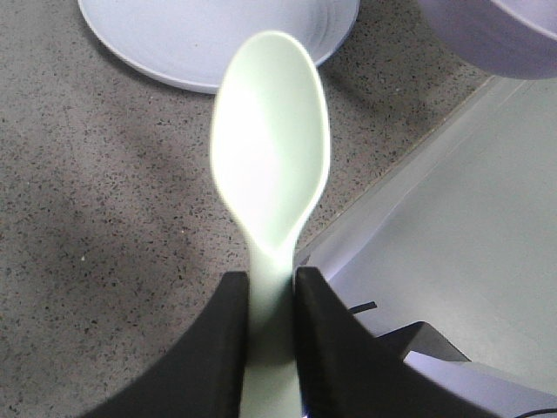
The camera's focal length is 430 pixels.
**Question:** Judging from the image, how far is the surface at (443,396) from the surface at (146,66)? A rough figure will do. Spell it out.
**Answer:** twelve inches

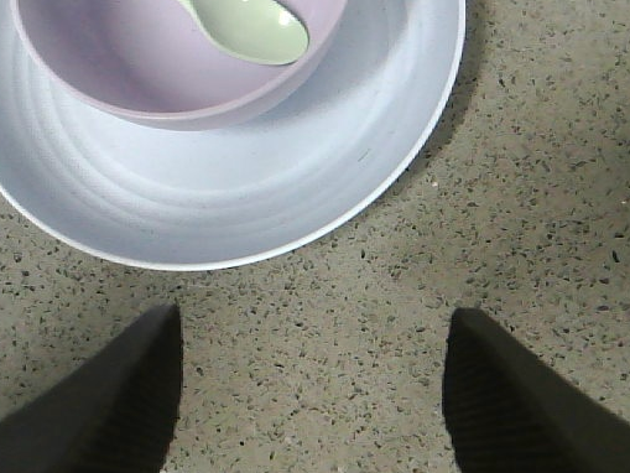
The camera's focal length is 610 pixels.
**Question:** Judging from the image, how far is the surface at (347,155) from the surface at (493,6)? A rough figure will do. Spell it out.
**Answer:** four inches

